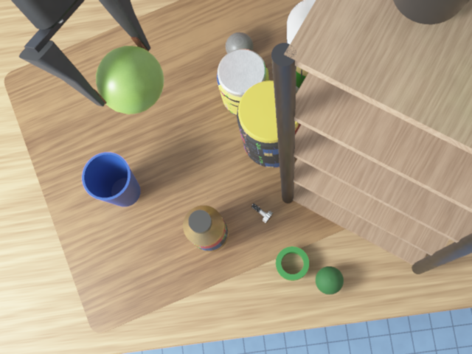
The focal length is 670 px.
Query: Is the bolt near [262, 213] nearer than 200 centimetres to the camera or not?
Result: yes
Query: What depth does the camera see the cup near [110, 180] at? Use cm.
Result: roughly 100.0 centimetres
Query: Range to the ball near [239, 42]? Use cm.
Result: roughly 100.8 centimetres
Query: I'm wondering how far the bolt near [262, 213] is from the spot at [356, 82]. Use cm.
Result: roughly 53.1 centimetres
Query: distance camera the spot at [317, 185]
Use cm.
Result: roughly 85.1 centimetres
